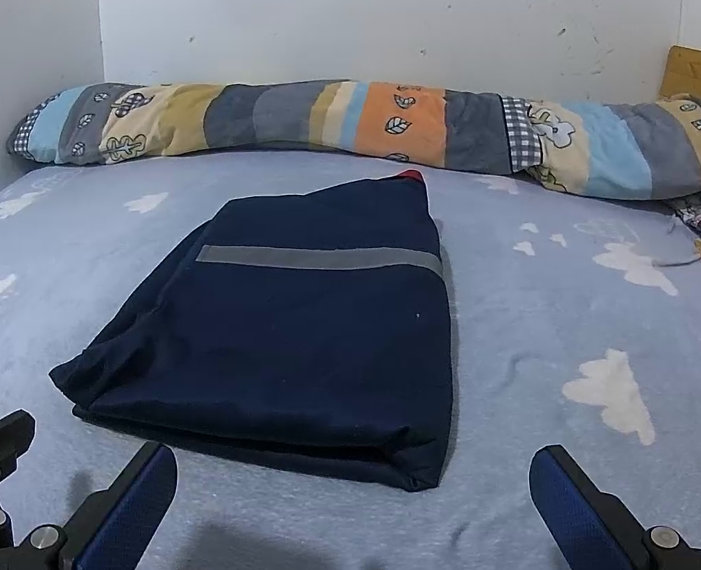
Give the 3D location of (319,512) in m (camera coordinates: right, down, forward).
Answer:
(-0.018, 0.131, 0.221)

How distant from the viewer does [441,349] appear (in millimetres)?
294

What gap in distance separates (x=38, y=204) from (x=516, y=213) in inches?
32.75

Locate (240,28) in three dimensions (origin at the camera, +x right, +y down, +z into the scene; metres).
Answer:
(-0.327, -0.784, 1.094)

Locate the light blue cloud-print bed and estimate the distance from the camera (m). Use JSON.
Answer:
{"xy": [549, 299], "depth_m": 0.400}

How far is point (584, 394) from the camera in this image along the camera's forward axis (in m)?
0.293

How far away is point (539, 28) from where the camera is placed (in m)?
1.001

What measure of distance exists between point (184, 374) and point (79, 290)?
9.90 inches

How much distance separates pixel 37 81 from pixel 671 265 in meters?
1.512

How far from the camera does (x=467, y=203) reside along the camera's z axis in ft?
1.956

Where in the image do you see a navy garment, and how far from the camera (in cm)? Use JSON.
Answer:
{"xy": [292, 333], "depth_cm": 28.9}

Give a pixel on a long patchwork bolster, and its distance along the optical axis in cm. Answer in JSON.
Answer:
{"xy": [376, 125], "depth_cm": 75.4}

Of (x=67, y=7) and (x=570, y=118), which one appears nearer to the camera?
(x=570, y=118)

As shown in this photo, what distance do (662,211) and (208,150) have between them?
923 millimetres

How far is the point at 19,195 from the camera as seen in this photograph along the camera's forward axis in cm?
70.2

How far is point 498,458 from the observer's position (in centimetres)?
24.9

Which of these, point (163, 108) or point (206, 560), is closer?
point (206, 560)

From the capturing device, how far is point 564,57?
1035mm

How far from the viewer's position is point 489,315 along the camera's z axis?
1.229 ft

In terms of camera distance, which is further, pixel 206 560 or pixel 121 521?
pixel 206 560
